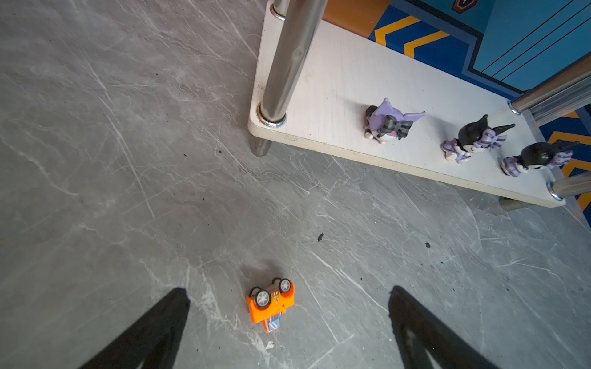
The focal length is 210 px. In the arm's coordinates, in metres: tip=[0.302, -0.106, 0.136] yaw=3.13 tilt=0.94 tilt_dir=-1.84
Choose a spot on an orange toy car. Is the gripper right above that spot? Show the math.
Orange toy car: pixel (269, 301)
Spot straight below the gripper: (244, 291)
Offset right in the picture ≈ 0.018 m
Offset up in the picture ≈ -0.008 m
Picture right, in the arm's axes = (cos(yaw), sin(yaw)) = (cos(3.13), sin(3.13)) = (-1.000, 0.012)
Picture up, in the arm's axes = (-sin(yaw), cos(yaw)) = (-0.012, -1.000)
Move = offset right × picture right + offset up × picture up = 0.018 × (-1.000, 0.012) + (-0.008) × (-0.012, -1.000) = (-0.018, 0.008) m
Goal = tip + move = (0.302, -0.106) + (-0.018, 0.008) = (0.284, -0.098) m
Length of the move = √((-0.018)² + 0.008²) = 0.01970 m
Lined up (within 0.02 m)? 0.01970 < 0.02, so yes
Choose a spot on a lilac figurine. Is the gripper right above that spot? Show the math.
Lilac figurine: pixel (388, 126)
Spot straight below the gripper: (244, 291)
Offset right in the picture ≈ 0.112 m
Offset up in the picture ≈ 0.133 m
Picture right, in the arm's axes = (cos(yaw), sin(yaw)) = (cos(3.13), sin(3.13)) = (-1.000, 0.012)
Picture up, in the arm's axes = (-sin(yaw), cos(yaw)) = (-0.012, -1.000)
Move = offset right × picture right + offset up × picture up = 0.112 × (-1.000, 0.012) + 0.133 × (-0.012, -1.000) = (-0.114, -0.132) m
Goal = tip + move = (0.302, -0.106) + (-0.114, -0.132) = (0.188, -0.238) m
Length of the move = √((-0.114)² + (-0.132)²) = 0.174 m
Lined up (within 0.02 m)? 0.174 ≥ 0.02, so no
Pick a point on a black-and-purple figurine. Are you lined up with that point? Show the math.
Black-and-purple figurine: pixel (479, 137)
Spot straight below the gripper: (244, 291)
Offset right in the picture ≈ 0.233 m
Offset up in the picture ≈ 0.142 m
Picture right, in the arm's axes = (cos(yaw), sin(yaw)) = (cos(3.13), sin(3.13)) = (-1.000, 0.012)
Picture up, in the arm's axes = (-sin(yaw), cos(yaw)) = (-0.012, -1.000)
Move = offset right × picture right + offset up × picture up = 0.233 × (-1.000, 0.012) + 0.142 × (-0.012, -1.000) = (-0.235, -0.139) m
Goal = tip + move = (0.302, -0.106) + (-0.235, -0.139) = (0.067, -0.245) m
Length of the move = √((-0.235)² + (-0.139)²) = 0.273 m
Lined up (within 0.02 m)? 0.273 ≥ 0.02, so no
